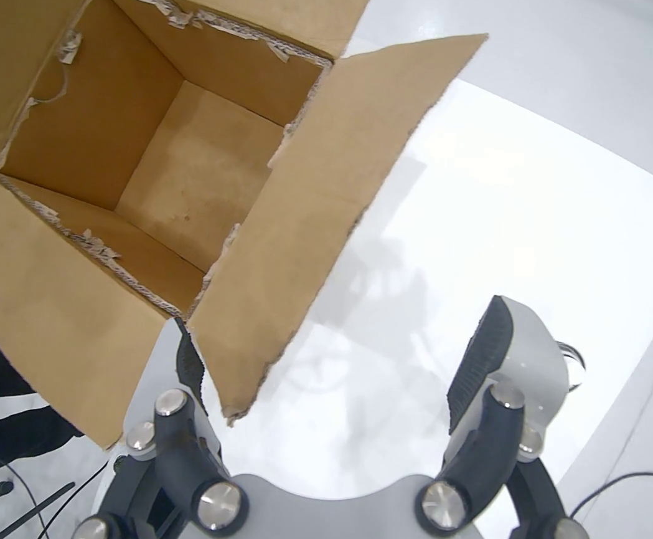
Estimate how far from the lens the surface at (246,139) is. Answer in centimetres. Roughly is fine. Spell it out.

Forty-two centimetres.

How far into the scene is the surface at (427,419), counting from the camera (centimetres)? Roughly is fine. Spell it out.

Thirty-four centimetres.

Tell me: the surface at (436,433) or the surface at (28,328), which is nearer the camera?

The surface at (28,328).

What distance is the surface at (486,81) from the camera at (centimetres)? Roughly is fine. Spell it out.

Ninety-six centimetres.

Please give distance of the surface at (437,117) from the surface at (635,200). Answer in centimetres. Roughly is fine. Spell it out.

Twenty-five centimetres.

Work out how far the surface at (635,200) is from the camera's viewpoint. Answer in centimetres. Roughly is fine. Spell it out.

Thirty-one centimetres.

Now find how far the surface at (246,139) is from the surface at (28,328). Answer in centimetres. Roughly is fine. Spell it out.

Thirty-one centimetres.

